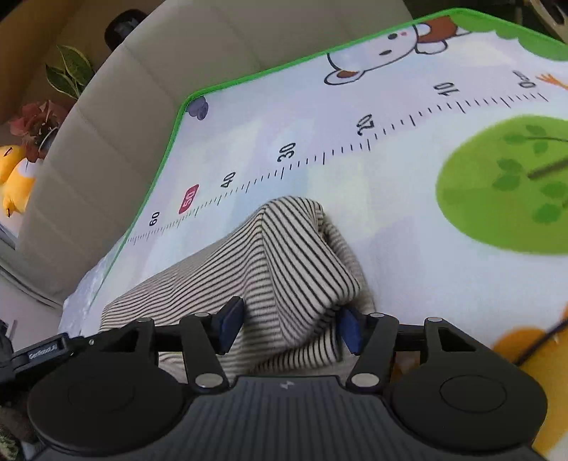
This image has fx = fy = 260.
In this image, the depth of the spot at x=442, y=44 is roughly 25.3cm.
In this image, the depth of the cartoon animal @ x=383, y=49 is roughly 31.8cm.
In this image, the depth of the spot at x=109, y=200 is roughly 57.0cm.
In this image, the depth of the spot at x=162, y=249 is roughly 37.4cm.
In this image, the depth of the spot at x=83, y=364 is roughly 5.1cm.
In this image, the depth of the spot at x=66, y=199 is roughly 54.4cm.
